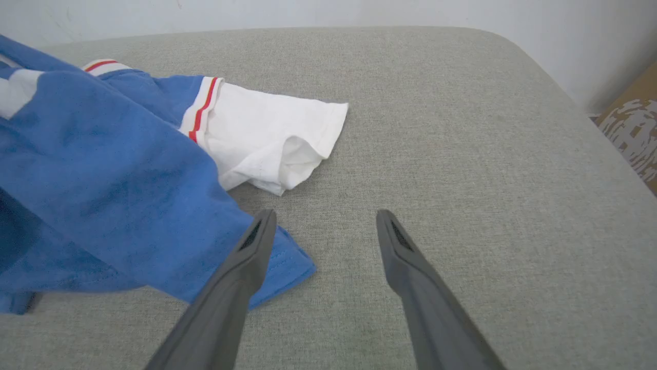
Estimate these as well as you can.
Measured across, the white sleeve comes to 102 millimeters.
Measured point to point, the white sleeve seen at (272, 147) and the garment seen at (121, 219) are 91 millimeters apart.
